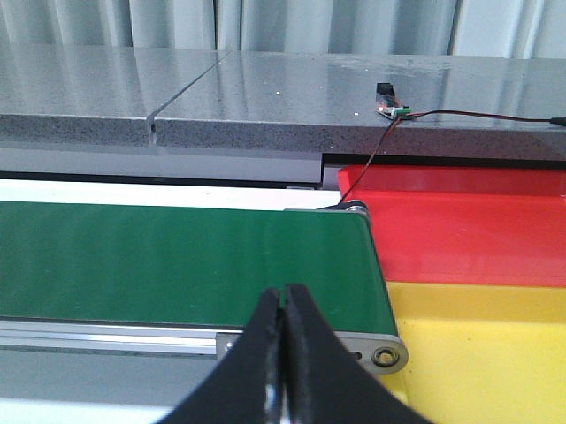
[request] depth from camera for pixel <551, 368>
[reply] From the lens, pixel <551, 368> is about 327 millimeters away.
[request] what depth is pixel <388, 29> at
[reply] Relative to the camera, pixel <388, 29> sits at a depth of 1138 millimeters.
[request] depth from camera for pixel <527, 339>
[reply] The camera depth at pixel <527, 339> is 354 millimeters.
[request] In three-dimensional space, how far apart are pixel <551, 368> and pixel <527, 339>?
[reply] The distance from pixel <551, 368> to pixel <527, 339> is 30 millimeters.
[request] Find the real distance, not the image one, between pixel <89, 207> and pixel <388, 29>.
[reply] The real-world distance between pixel <89, 207> and pixel <388, 29> is approximately 982 millimeters.
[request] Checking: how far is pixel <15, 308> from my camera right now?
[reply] Pixel <15, 308> sits 278 millimeters from the camera.
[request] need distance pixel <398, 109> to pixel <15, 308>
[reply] The distance from pixel <398, 109> to pixel <15, 308> is 467 millimeters.
